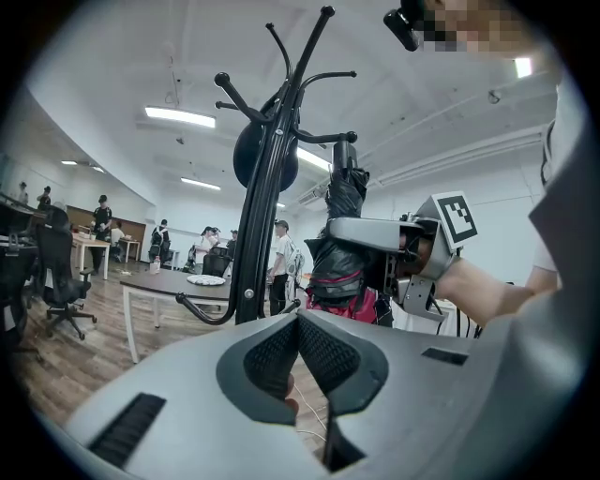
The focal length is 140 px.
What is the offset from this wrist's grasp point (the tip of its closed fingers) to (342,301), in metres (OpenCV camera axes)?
(0.039, 0.015, 0.037)

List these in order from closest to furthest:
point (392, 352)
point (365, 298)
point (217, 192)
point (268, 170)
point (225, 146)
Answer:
point (392, 352) → point (365, 298) → point (268, 170) → point (225, 146) → point (217, 192)

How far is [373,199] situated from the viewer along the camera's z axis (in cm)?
296.4

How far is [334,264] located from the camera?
0.510 feet

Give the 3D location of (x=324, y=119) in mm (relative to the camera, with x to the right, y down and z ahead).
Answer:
(449, -2215, 2118)

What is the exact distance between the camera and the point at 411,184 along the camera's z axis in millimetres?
2270

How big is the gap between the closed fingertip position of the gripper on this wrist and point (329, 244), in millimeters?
76

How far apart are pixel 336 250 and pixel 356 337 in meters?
0.105

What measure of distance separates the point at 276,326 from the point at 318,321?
2.8 cm

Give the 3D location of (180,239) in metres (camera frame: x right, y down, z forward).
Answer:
(-4.032, -0.011, 3.930)

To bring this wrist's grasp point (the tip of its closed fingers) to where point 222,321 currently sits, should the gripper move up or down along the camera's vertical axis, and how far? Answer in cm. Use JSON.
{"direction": "down", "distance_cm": 7.3}

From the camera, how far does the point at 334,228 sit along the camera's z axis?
152 mm

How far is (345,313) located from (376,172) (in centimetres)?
344.4

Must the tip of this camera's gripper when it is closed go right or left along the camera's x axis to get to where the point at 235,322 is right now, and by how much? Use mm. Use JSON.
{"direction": "left", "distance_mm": 96}

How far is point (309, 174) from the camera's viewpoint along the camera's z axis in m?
3.464

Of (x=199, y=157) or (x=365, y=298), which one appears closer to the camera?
(x=365, y=298)

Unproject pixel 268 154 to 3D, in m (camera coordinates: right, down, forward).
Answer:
(-0.050, -0.134, 0.198)

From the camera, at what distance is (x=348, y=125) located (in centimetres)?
213.7

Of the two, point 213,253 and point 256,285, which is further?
point 213,253

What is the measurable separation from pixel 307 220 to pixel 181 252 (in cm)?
452.9

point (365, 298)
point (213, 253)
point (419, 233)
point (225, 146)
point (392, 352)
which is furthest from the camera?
point (225, 146)

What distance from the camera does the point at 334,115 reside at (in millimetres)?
2014

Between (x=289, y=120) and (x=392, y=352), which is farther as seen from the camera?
(x=289, y=120)

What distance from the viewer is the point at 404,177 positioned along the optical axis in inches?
85.26

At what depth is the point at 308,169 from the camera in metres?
3.265

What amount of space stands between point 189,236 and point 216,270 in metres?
3.112

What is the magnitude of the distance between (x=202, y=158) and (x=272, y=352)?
4696 mm
